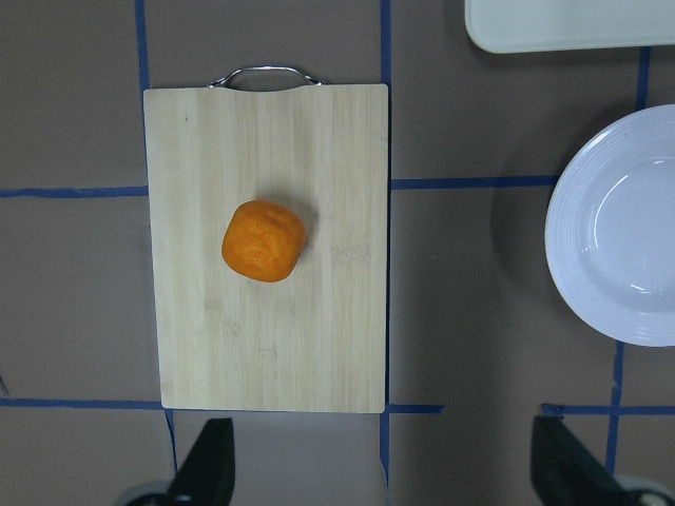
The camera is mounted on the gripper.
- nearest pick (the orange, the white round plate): The orange
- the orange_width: 6.4 cm
